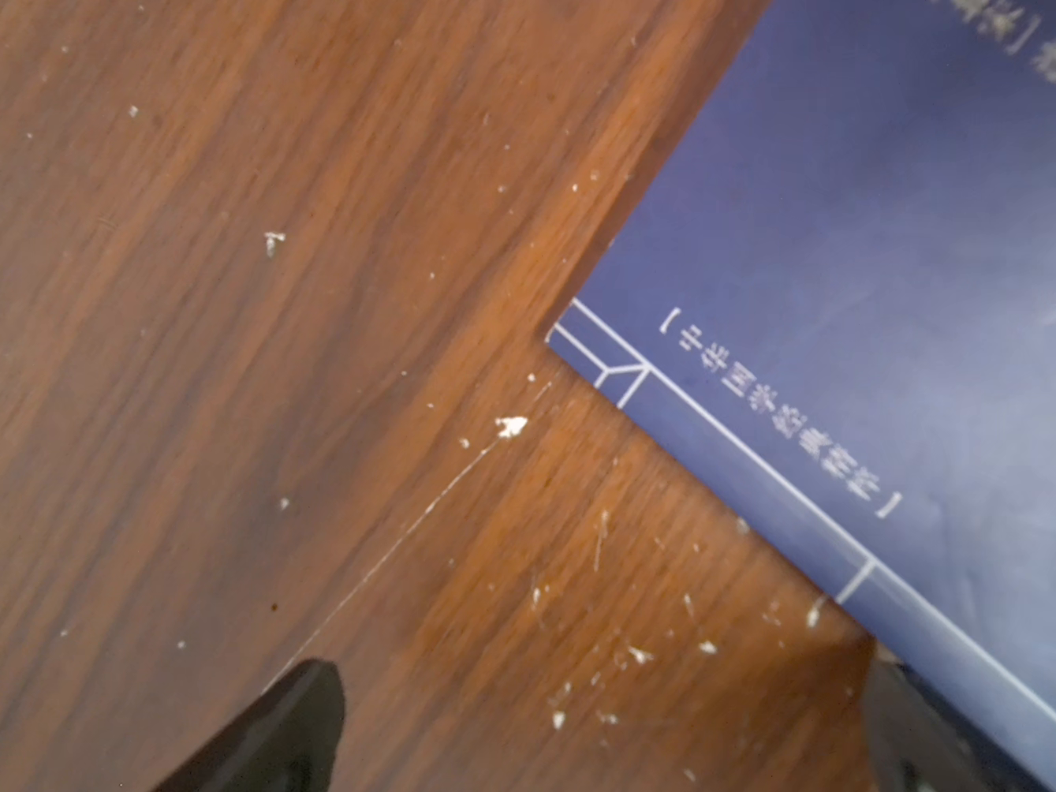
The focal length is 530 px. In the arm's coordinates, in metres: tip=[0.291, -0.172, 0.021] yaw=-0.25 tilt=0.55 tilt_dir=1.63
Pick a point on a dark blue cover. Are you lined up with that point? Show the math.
Dark blue cover: at (957, 308)
Spot straight below the gripper: (608, 641)
Error right in the image: about 0.062 m
Error up in the image: about 0.058 m
Image right, in the arm's axes = (cos(yaw), sin(yaw)) = (cos(-0.25), sin(-0.25)) = (0.969, -0.247)
Image up, in the arm's axes = (-sin(yaw), cos(yaw)) = (0.247, 0.969)
Move = error right * image right + error up * image up = 0.062 * (0.969, -0.247) + 0.058 * (0.247, 0.969) = (0.074, 0.041) m
New position = tip + move = (0.291, -0.172) + (0.074, 0.041) = (0.365, -0.131) m
Distance to move = sqrt(0.074^2 + 0.041^2) = 0.085 m
Lined up (within 0.02 m)? 0.085 >= 0.02, so no
